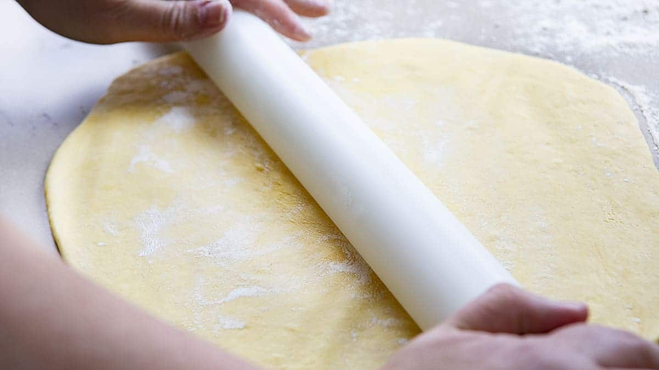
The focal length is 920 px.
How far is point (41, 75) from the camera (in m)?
0.725
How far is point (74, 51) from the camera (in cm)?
74.7
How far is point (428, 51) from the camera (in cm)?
69.1
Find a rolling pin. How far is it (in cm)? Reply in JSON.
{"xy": [350, 174], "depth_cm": 55.0}
